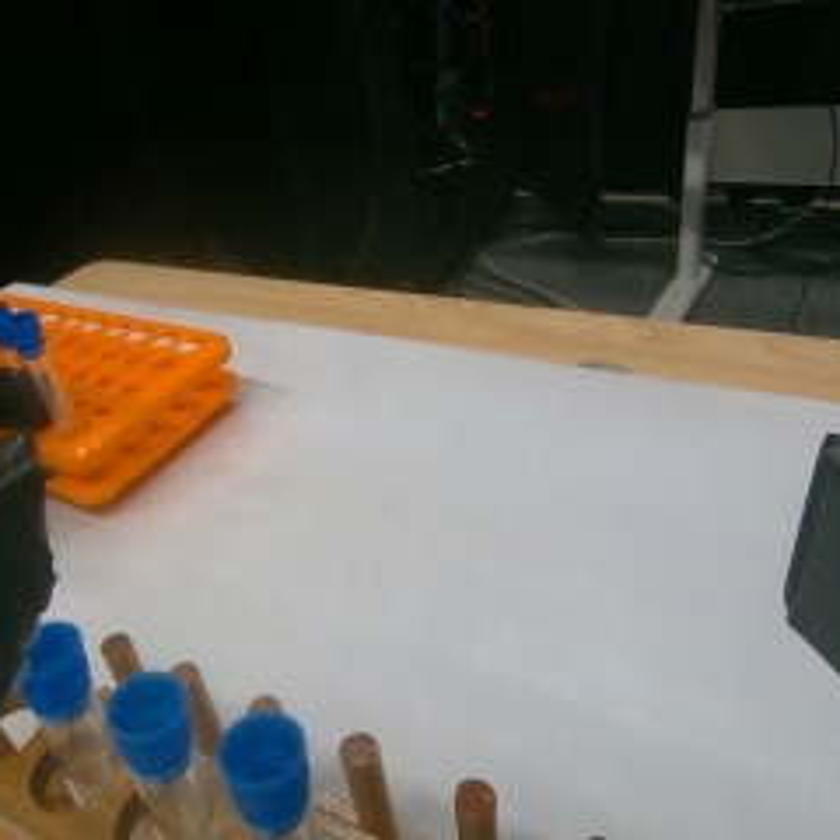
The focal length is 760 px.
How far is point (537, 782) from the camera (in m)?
0.25
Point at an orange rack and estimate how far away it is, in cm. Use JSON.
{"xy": [152, 383], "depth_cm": 42.1}
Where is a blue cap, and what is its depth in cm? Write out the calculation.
Pixel: (264, 754)
Edges: (228, 781), (307, 766)
Apparent size = √((307 - 228)² + (781 - 766)²) = 80 px
Physical size ≈ 1.4 cm
Distance from the camera = focal length × physical size / apparent size = 760 × 1.4 / 80 = 13.3 cm
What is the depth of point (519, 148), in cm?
209.5
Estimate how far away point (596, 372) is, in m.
0.43
